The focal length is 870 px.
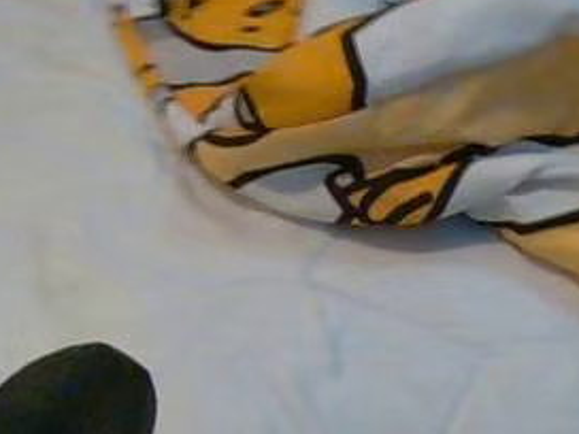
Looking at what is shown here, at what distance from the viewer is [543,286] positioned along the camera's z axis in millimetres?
356

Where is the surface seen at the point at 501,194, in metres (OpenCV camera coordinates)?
(0.089, -0.009, 0.365)

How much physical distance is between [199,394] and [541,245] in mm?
155

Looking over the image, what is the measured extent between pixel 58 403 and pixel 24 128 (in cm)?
48.1

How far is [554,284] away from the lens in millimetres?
356

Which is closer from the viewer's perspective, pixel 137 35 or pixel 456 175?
pixel 456 175

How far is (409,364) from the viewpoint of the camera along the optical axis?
343 mm

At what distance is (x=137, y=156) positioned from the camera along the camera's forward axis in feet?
1.60

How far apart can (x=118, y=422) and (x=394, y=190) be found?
0.969ft

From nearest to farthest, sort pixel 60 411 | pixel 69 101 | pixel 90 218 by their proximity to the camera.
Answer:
pixel 60 411, pixel 90 218, pixel 69 101

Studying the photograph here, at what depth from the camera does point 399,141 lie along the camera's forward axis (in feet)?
1.23

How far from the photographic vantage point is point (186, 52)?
1.819ft

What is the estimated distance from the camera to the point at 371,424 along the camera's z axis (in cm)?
33.0

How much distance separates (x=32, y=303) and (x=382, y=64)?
0.19 m

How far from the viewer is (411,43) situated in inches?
14.08

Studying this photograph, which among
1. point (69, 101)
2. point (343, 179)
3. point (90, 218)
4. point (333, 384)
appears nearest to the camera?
point (333, 384)

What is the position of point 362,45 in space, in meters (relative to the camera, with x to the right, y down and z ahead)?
(0.030, -0.069, 0.365)

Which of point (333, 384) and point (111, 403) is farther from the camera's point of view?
point (333, 384)

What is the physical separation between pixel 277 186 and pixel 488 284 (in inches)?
4.34

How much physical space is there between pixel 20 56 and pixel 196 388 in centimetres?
34.9

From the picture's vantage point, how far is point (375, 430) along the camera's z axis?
32.8 centimetres

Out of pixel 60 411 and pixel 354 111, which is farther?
pixel 354 111

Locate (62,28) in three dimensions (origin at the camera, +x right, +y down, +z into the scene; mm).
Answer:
(-156, -128, 638)
